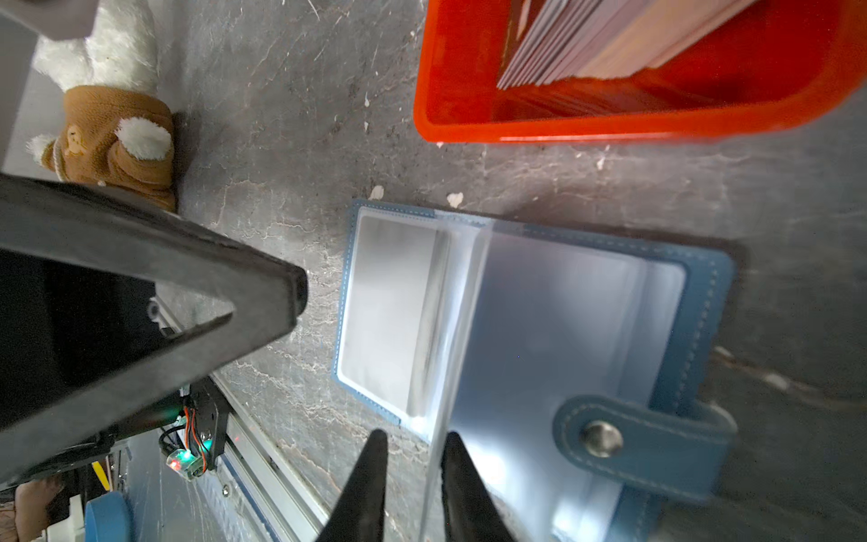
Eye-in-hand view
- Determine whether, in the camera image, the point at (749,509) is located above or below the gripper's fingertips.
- below
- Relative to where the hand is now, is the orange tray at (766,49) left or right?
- right
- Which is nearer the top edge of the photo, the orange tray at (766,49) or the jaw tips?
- the orange tray at (766,49)
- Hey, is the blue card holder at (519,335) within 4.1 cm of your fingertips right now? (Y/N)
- N
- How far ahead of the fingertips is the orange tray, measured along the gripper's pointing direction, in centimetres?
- about 3.6 cm
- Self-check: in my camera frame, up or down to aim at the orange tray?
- up
